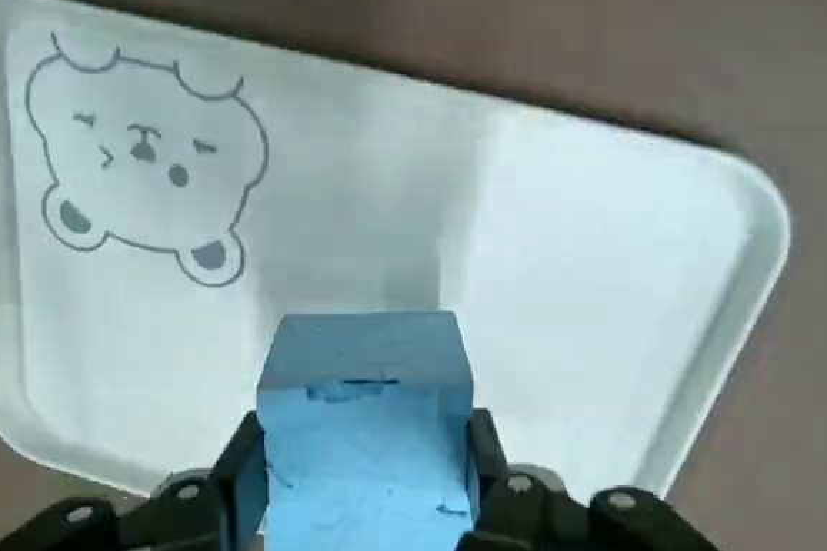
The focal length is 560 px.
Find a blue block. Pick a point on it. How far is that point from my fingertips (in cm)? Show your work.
Where the fingertips would meet: at (372, 430), depth ≈ 15.6 cm
Blue block: at (364, 394), depth ≈ 13.0 cm
Forward = object depth - fingertip depth = 13.0 - 15.6 = -2.6 cm
Right of the fingertips ≈ 0.0 cm
Down from the fingertips ≈ -1.7 cm
Distance = sqrt(forward^2 + right^2 + down^2) = sqrt((-2.6)^2 + 0.0^2 + (-1.7)^2) = 3.1 cm
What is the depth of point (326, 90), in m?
0.196
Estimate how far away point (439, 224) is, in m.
0.206
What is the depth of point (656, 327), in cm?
20.5
